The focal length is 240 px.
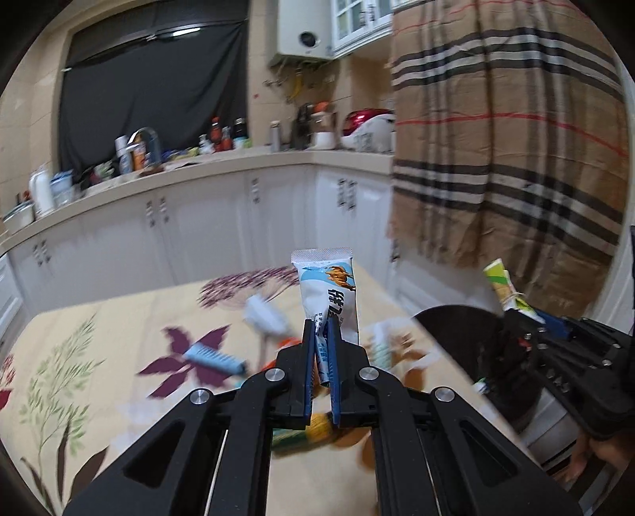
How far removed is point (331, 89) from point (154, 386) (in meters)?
1.79

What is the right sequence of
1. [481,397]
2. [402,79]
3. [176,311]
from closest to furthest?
[481,397] < [176,311] < [402,79]

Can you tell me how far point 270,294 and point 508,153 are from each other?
0.50 m

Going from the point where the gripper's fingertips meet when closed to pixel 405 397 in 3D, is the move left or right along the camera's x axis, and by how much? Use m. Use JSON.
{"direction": "right", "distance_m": 0.027}

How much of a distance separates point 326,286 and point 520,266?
1.439ft

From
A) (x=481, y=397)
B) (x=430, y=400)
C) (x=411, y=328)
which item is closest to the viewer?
(x=430, y=400)

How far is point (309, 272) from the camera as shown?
0.484 ft

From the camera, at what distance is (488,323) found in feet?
1.29

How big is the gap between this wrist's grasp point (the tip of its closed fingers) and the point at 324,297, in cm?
1.8

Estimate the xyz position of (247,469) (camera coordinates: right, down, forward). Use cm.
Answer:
(-1.7, 4.8, 4.1)

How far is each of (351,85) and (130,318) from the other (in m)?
1.57

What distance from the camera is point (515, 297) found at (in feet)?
0.53

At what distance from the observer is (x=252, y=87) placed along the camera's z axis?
127.0 centimetres

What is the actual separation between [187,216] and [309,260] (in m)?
1.04

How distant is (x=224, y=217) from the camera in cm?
107.2

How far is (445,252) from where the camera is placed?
0.53 meters

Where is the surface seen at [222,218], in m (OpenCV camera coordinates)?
(-0.467, -0.225, 1.068)

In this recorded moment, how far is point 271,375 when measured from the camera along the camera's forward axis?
79mm

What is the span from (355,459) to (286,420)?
5.37 inches

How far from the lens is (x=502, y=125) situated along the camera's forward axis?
1.017ft

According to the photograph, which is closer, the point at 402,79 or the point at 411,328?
the point at 411,328

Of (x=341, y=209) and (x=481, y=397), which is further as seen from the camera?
(x=341, y=209)

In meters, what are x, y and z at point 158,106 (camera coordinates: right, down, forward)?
(-1.088, -1.066, 1.085)

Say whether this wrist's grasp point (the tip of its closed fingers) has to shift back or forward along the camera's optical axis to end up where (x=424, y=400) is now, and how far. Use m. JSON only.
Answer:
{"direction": "back", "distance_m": 0.063}

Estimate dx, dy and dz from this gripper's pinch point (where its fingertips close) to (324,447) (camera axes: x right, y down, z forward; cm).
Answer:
(0.3, 11.1, 2.7)

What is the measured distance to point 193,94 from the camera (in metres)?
1.16

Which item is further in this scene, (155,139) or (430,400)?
(155,139)
